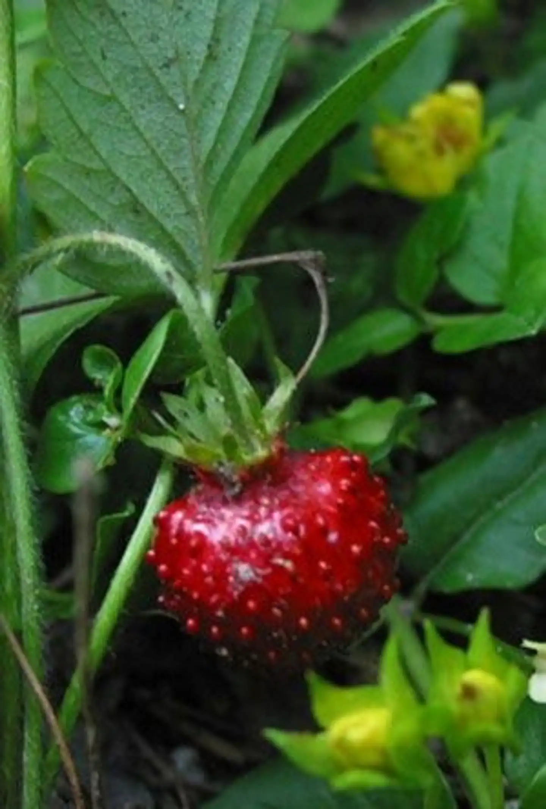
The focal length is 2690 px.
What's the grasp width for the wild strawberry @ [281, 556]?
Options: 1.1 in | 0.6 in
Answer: 0.6 in
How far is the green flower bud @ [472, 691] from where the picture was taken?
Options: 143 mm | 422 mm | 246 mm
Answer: 143 mm
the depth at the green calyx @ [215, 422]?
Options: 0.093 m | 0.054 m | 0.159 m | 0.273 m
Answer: 0.159 m
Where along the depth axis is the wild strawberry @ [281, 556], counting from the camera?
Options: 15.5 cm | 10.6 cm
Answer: 15.5 cm
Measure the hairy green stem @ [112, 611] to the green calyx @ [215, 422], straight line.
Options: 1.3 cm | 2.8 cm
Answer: 1.3 cm
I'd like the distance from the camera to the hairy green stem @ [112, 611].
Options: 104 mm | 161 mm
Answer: 161 mm
